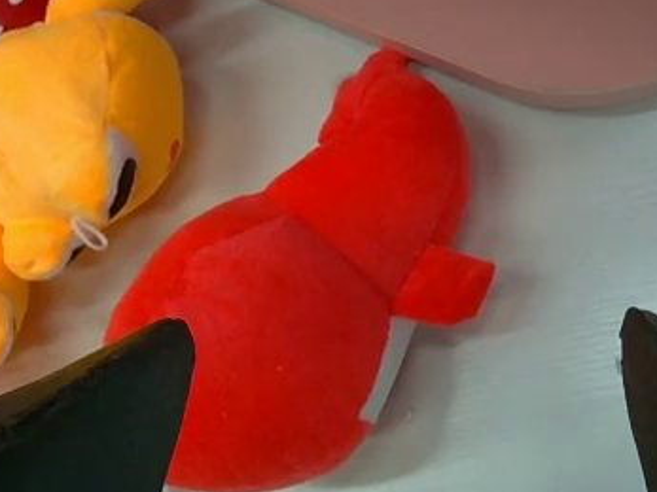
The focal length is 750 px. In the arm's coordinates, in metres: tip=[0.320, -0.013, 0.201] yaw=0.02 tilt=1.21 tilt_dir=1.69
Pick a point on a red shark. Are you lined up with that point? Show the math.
Red shark: at (288, 281)
Going straight down, the gripper lands at: (531, 415)
Offset right in the picture ~ -0.071 m
Offset up in the picture ~ 0.040 m
Picture right, in the arm's axes = (cos(yaw), sin(yaw)) = (cos(0.02), sin(0.02)) = (1.000, 0.020)
Picture up, in the arm's axes = (-sin(yaw), cos(yaw)) = (-0.020, 1.000)
Move = offset right * picture right + offset up * picture up = -0.071 * (1.000, 0.020) + 0.040 * (-0.020, 1.000) = (-0.072, 0.039) m
New position = tip + move = (0.320, -0.013) + (-0.072, 0.039) = (0.248, 0.026) m
Length of the move = sqrt((-0.072)**2 + 0.039**2) = 0.082 m
Lined up (within 0.02 m)? 0.082 >= 0.02, so no
